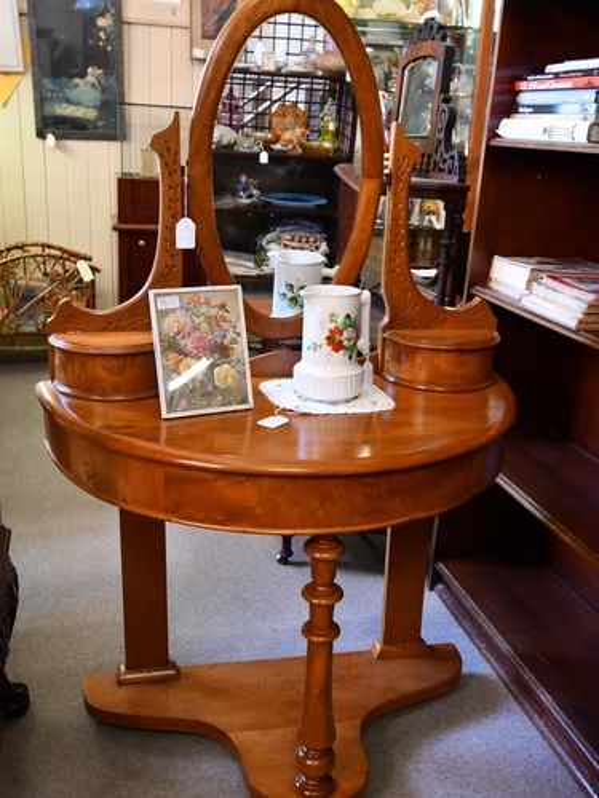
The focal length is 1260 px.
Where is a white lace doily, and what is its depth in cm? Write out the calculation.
Position in the image: (312, 407)
Edge pixels: (261, 390), (393, 406)
Size in pixels = √((393 − 261)² + (406 − 390)²) = 133 px
Real size ≈ 28.4 cm
Depth = focal length × real size ÷ size in pixels = 1260 × 28.4 ÷ 133 = 269.1 cm
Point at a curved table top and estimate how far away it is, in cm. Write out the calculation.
Position in the image: (283, 460)
Edge pixels: (53, 457), (497, 457)
Size in pixels = 497 − 53 = 444 px
Real size ≈ 85.8 cm
Depth = focal length × real size ÷ size in pixels = 1260 × 85.8 ÷ 444 = 243.5 cm
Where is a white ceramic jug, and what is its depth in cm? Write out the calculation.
Position in the image: (333, 343)
Edge pixels: (325, 401), (341, 286)
Size in pixels = √((341 − 325)² + (401 − 286)²) = 116 px
Real size ≈ 24.2 cm
Depth = focal length × real size ÷ size in pixels = 1260 × 24.2 ÷ 116 = 262.9 cm
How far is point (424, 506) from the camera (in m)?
2.488
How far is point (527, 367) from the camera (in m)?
3.550
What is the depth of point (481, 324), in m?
2.946
